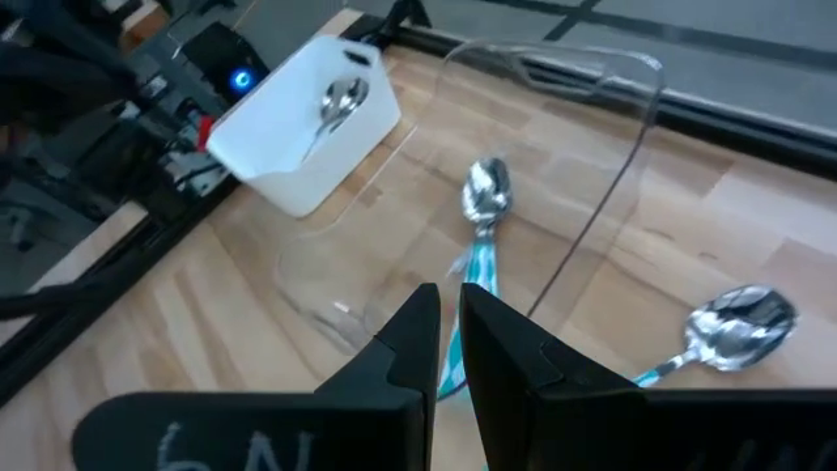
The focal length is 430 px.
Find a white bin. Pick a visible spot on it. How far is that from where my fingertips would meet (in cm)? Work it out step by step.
Where the fingertips would meet: at (457, 304), depth ≈ 10.9 cm
White bin: at (304, 131), depth ≈ 56.0 cm
Ahead = object depth - fingertip depth = 56.0 - 10.9 = 45.1 cm
Right of the fingertips ≈ -15.8 cm
Down from the fingertips ≈ -15.0 cm
Total distance = √(ahead² + right² + down²) = √(45.1² + (-15.8)² + (-15.0)²) = 50.1 cm
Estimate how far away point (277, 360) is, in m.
0.384
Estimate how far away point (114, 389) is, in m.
0.446
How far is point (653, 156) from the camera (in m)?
0.346
